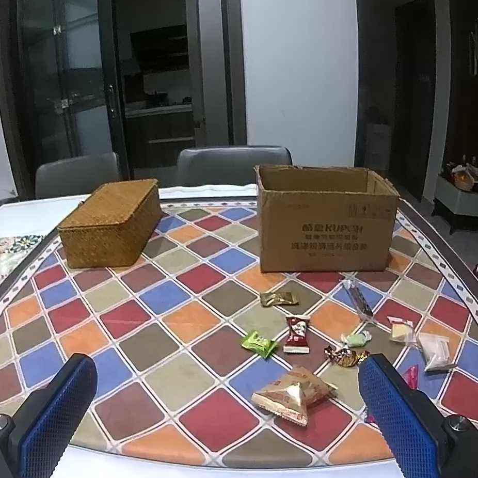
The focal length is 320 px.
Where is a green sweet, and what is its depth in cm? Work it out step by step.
Location: (259, 343)
Opposite edges: (244, 337), (275, 352)
Apparent size = sqrt((275 - 244)^2 + (352 - 337)^2) = 34 px
Real size ≈ 4.6 cm
Distance from the camera = focal length * real size / apparent size = 320 * 4.6 / 34 = 43.3 cm
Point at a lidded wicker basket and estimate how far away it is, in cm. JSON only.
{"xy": [109, 229], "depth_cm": 55.1}
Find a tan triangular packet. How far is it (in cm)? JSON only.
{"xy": [293, 395], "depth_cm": 30.4}
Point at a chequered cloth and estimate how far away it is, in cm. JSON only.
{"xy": [139, 312], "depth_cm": 48.0}
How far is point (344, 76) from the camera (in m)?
1.334
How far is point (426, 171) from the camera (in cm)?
249.3
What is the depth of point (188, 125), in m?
3.345
